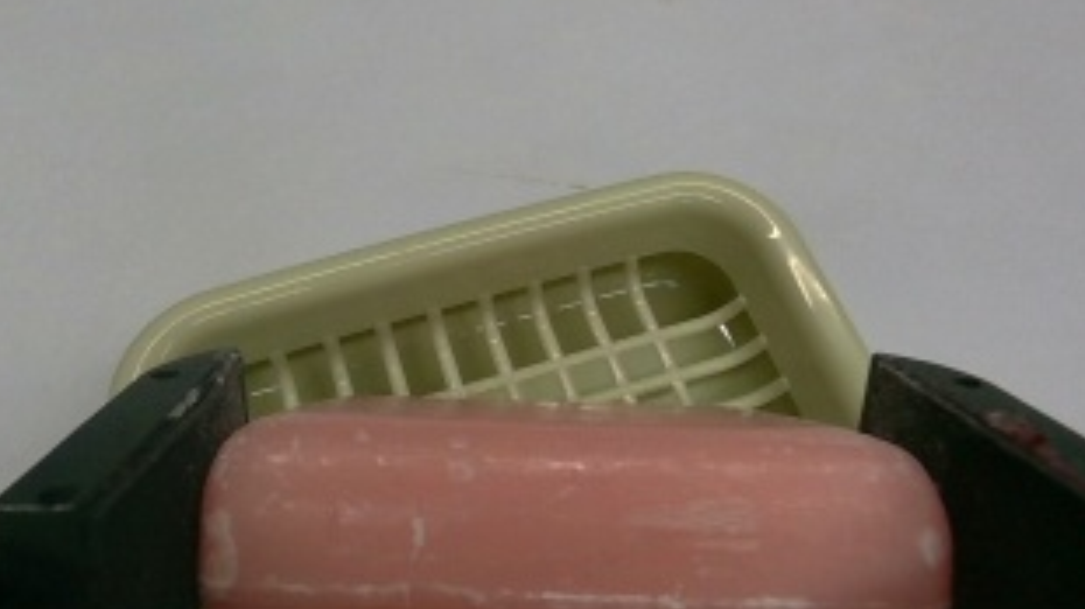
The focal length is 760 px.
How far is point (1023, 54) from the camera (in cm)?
19.9
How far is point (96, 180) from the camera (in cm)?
18.0
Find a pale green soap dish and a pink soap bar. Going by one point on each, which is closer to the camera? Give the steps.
Pale green soap dish: pixel (638, 292), depth ≈ 14.7 cm
Pink soap bar: pixel (593, 551), depth ≈ 7.1 cm
Comparison: 7.1 < 14.7
Answer: pink soap bar
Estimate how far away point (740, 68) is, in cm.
19.6
